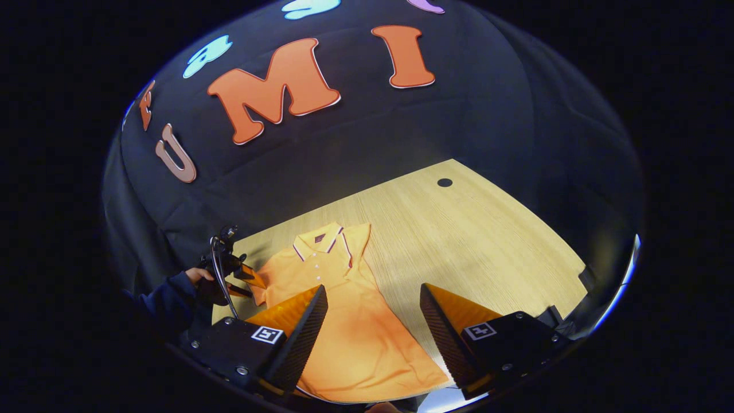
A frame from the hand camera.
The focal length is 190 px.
Operator: For pixel 339,217 and pixel 273,262, which is farther from the camera?
Robot: Pixel 339,217
Operator: distance camera pixel 371,257
Robot: 443 mm
Operator: From where the camera sits, does pixel 475,268 lie nearer than pixel 356,342? Yes or no?
Robot: No
Operator: Does the gap between the lens and pixel 472,176 exceed 300 mm? Yes or no?
Robot: Yes
Operator: Where along the depth axis is pixel 512,257, counting from the camera?
Robot: 302 mm
Operator: Let me check the distance from pixel 475,268 to pixel 356,342.
Robot: 298 mm
